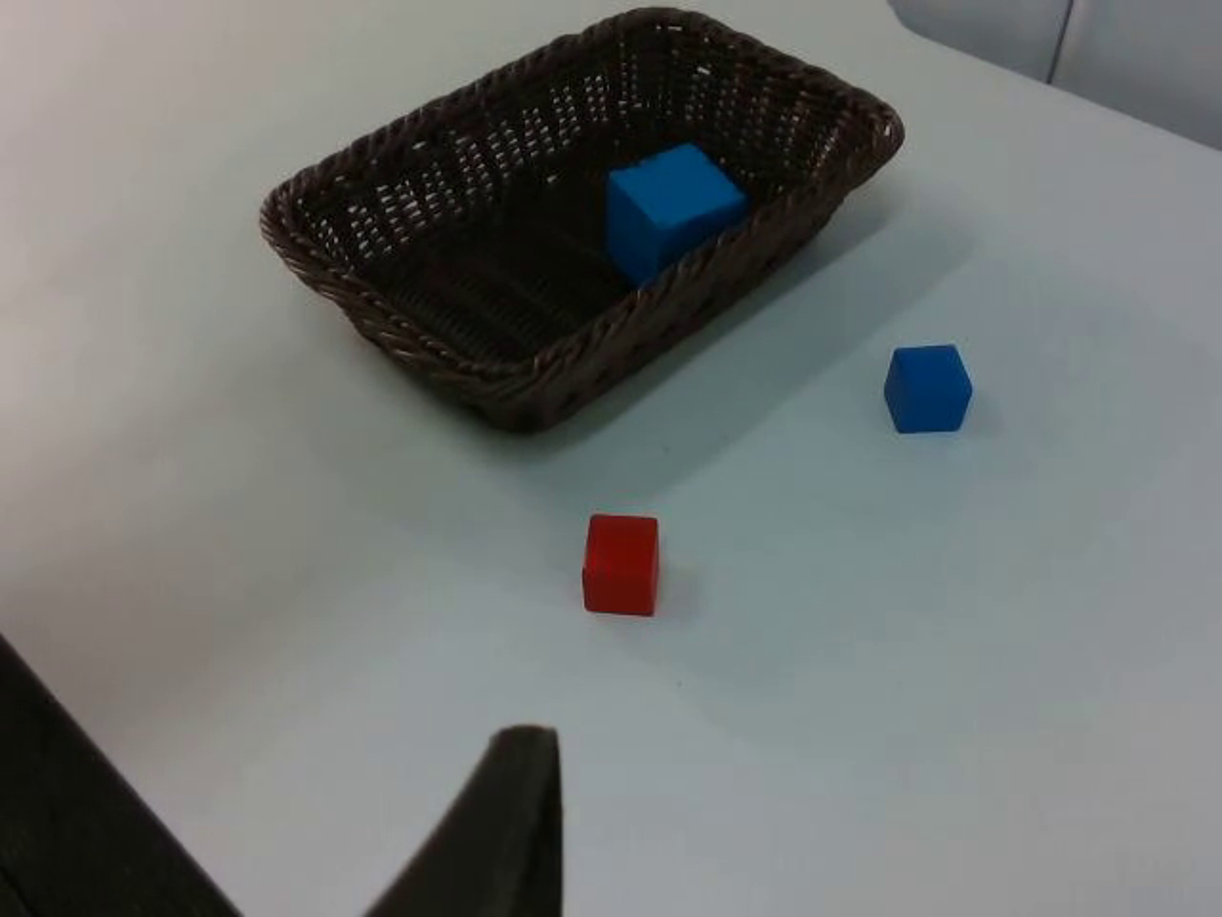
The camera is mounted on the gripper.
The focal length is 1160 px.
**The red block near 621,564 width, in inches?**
1.2 in

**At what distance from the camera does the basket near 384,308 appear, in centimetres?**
50.9 cm

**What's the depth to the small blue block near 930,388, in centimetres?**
52.8 cm

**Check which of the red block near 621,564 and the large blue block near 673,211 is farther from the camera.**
the large blue block

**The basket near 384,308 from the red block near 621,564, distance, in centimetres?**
15.7 cm

